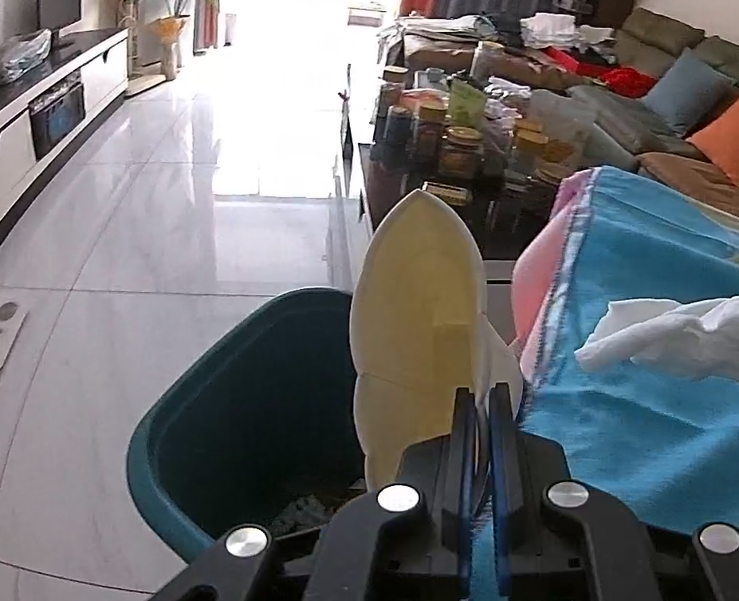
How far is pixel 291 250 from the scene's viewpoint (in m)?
1.47

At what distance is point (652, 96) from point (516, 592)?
7.932ft

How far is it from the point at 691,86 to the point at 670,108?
150 millimetres

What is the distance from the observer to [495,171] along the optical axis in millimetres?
998

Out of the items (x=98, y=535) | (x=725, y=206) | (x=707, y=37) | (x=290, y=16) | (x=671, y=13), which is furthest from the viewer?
(x=290, y=16)

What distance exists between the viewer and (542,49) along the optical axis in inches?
94.51

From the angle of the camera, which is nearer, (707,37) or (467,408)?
(467,408)

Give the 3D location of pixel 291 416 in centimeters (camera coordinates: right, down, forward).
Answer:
(-5.3, 7.4, 31.1)

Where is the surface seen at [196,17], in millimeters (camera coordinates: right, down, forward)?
(-1245, -1802, 2720)

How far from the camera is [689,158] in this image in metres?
1.52

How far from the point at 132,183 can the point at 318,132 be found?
885mm

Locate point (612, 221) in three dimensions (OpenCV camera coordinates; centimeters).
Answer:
(16.4, -5.4, 30.1)

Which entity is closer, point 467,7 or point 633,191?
point 633,191

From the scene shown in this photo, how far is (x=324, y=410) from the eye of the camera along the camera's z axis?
32.4 cm

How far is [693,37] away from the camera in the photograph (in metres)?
1.85

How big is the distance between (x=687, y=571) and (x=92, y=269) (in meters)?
1.52

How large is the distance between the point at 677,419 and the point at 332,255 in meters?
1.32

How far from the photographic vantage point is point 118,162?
1.78m

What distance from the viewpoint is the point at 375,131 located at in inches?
48.43

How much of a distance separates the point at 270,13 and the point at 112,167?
2460mm

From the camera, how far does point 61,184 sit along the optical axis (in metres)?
1.61

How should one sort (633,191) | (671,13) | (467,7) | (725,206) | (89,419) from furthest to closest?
1. (467,7)
2. (671,13)
3. (725,206)
4. (89,419)
5. (633,191)
